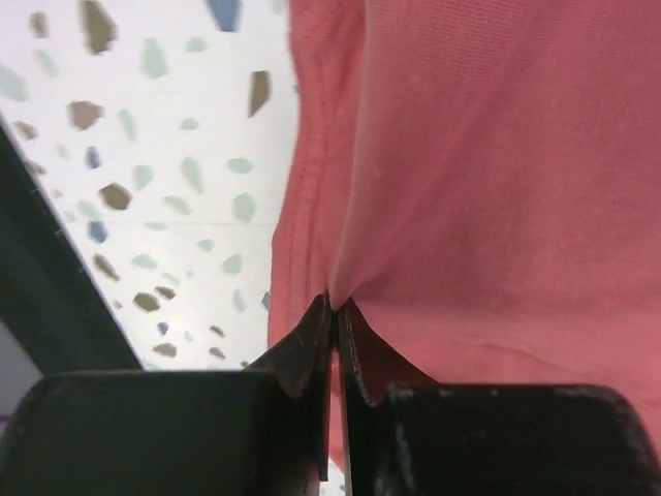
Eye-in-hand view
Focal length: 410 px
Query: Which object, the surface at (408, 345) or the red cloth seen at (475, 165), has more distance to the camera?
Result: The surface at (408, 345).
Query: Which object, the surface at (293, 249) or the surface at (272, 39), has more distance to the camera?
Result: The surface at (293, 249).
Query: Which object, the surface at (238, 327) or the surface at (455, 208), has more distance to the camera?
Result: The surface at (238, 327).
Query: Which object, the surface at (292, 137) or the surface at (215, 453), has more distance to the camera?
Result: The surface at (292, 137).
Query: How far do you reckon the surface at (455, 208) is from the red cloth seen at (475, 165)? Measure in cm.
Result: About 1.7 cm.
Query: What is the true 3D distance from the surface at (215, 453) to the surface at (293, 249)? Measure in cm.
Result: About 14.1 cm.
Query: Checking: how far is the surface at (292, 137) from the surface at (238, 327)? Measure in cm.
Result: About 12.0 cm.
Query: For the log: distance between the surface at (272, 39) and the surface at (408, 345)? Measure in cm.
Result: About 13.3 cm.
